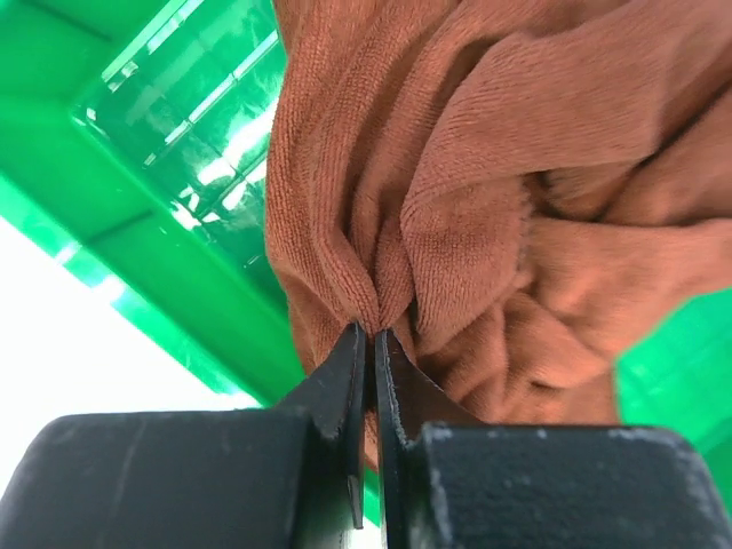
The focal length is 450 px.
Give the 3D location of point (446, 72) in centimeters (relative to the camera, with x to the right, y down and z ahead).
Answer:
(1.9, -5.5, 11.8)

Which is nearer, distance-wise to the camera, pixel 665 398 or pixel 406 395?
pixel 406 395

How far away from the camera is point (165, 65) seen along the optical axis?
0.555ft

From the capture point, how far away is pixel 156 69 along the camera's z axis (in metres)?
0.169

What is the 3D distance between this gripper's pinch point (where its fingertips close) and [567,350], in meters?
0.072

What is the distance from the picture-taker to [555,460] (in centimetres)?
3.2

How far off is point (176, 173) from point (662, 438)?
189 millimetres

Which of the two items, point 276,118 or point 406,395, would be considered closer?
point 406,395

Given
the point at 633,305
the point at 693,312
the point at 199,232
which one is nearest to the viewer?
the point at 633,305

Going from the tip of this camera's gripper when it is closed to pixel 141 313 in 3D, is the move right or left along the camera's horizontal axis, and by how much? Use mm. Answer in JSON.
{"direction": "left", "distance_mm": 70}

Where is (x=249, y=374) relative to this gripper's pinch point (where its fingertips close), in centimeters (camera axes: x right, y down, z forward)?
(-4.2, 1.4, 0.5)

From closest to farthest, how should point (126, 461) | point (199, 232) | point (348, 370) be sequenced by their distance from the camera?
point (126, 461), point (348, 370), point (199, 232)

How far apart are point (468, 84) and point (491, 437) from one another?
0.325 ft

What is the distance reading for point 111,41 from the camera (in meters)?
0.156

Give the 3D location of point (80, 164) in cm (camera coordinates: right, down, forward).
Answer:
(-10.2, -4.1, 15.4)

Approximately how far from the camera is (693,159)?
137 millimetres

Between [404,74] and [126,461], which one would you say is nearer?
[126,461]

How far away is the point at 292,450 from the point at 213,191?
0.561 ft

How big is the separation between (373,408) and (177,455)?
0.242ft

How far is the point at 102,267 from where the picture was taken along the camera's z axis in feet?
0.430

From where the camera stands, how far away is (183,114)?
0.576 feet

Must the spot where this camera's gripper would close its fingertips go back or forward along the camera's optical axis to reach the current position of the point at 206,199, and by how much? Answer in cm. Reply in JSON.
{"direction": "forward", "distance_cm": 3.7}

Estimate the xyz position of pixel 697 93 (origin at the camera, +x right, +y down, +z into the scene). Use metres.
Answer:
(0.094, -0.055, 0.129)

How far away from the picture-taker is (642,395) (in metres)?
0.242

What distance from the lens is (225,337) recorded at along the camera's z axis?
0.516ft

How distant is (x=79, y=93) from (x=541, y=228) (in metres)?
0.172
